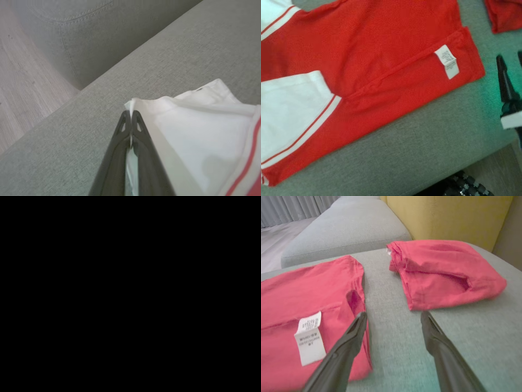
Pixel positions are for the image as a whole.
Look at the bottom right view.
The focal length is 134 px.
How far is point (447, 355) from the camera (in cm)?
6.9
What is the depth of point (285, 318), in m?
0.177
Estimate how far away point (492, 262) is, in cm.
27.1
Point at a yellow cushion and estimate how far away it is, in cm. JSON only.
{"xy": [448, 215], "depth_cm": 41.8}
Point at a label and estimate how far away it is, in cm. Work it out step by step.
Location: (308, 337)
Edge pixels: (295, 340), (321, 337)
Apparent span = √((321 - 295)² + (340 - 337)²) = 26 px
Real span ≈ 2.6 cm
Depth = focal length · real span / apparent span = 134 · 2.6 / 26 = 13.4 cm
